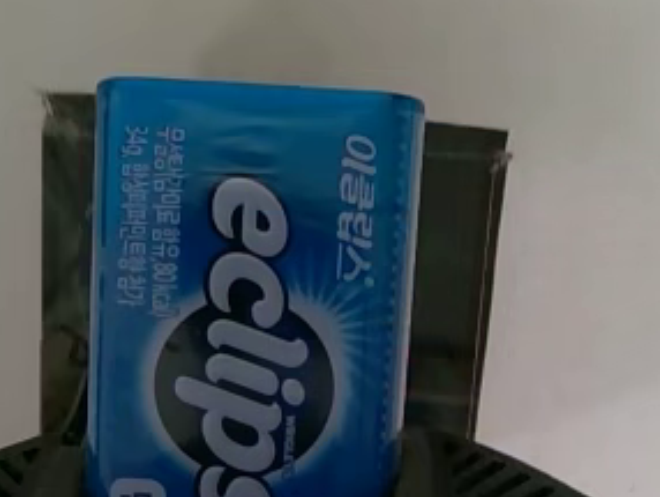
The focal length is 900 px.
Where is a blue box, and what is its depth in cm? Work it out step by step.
Pixel: (257, 209)
Endpoints: (90, 389), (399, 406)
Apparent size = √((399 − 90)² + (406 − 389)²) = 309 px
True size ≈ 3.8 cm
Distance from the camera = focal length × true size / apparent size = 900 × 3.8 / 309 = 11.1 cm
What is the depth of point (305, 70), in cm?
13.2
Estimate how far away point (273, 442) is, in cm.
11.0
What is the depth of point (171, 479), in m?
0.11
